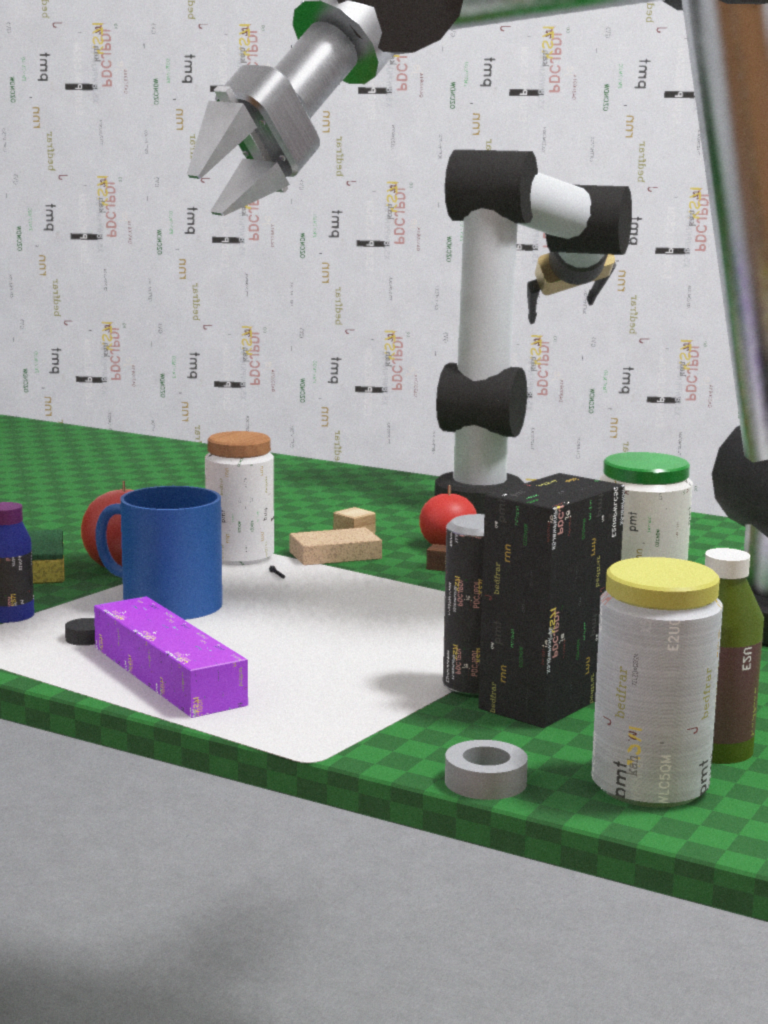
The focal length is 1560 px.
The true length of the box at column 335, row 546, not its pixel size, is 0.09 m.
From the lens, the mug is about 1.35 m away.
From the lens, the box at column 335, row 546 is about 1.54 m away.
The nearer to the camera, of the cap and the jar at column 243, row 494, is the cap.
